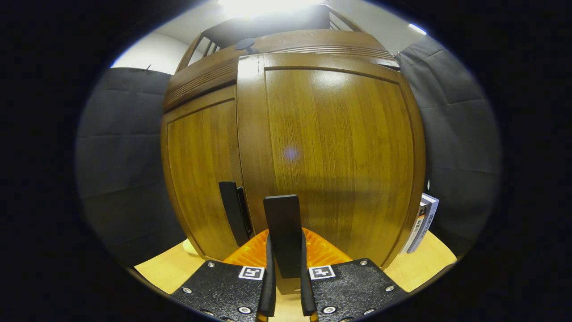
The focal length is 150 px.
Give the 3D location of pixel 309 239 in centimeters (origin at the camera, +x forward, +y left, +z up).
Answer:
(11.9, -2.1, -8.1)

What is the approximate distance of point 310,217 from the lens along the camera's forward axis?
0.648 feet

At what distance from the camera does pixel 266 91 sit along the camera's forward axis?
166mm

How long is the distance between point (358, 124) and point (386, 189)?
127 mm

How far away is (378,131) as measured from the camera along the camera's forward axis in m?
0.18

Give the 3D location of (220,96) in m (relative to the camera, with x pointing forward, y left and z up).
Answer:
(0.219, 0.125, 0.143)

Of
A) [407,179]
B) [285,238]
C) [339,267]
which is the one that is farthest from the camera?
[407,179]

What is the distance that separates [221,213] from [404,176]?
0.35 m

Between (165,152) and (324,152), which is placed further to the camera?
(165,152)

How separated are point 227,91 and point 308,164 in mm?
208

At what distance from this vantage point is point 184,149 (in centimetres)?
24.5

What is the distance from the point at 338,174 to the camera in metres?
0.19

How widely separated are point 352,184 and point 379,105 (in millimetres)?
148

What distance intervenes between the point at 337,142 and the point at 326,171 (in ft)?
0.16

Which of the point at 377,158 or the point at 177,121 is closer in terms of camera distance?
the point at 377,158

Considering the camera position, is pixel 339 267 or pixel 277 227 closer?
pixel 339 267

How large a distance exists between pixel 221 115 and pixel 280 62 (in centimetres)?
14.3

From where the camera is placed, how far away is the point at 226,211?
192mm

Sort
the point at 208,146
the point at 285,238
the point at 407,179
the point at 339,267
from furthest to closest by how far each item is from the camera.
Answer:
1. the point at 208,146
2. the point at 407,179
3. the point at 285,238
4. the point at 339,267

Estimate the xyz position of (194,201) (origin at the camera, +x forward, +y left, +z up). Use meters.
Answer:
(0.258, 0.204, -0.093)

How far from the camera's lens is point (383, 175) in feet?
0.61

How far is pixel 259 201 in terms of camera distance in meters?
0.17

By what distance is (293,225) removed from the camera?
0.13 m
